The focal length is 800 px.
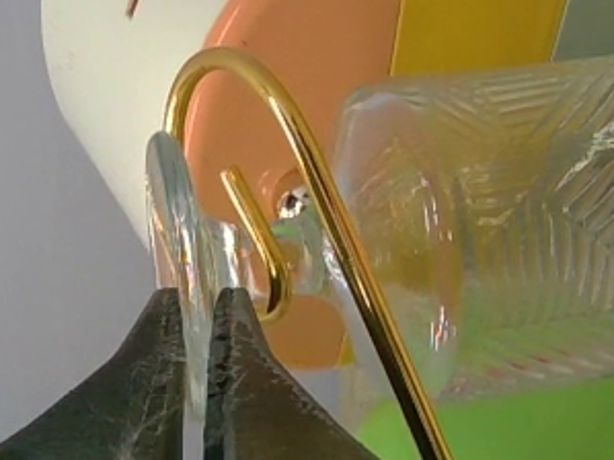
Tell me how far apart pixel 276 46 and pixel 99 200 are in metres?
0.34

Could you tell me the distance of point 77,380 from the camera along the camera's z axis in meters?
0.62

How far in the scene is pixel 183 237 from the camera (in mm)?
145

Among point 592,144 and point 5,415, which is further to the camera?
point 5,415

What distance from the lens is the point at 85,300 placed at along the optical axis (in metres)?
0.59

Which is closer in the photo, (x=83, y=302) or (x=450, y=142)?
(x=450, y=142)

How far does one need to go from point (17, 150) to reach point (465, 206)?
43.1 centimetres

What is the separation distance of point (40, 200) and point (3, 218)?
0.090ft

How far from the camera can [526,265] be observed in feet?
0.49

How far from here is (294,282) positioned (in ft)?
0.52

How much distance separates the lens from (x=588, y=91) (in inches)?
6.28

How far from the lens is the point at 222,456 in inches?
3.01

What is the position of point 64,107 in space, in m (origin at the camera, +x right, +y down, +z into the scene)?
(-0.121, -0.061, 0.387)

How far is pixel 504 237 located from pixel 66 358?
1.691ft

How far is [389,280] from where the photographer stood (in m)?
0.15

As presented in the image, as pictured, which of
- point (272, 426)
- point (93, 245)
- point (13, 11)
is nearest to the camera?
point (272, 426)

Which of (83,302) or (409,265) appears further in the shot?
(83,302)

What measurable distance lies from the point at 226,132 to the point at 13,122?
0.977 feet

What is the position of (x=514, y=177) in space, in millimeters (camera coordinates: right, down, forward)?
(37, -10, 148)

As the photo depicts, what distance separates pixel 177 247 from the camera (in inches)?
5.74

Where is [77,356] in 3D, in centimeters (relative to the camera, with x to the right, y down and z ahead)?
(-17.6, 9.6, 60.7)

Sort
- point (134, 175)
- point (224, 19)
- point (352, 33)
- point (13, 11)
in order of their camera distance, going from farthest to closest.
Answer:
point (13, 11) → point (134, 175) → point (352, 33) → point (224, 19)
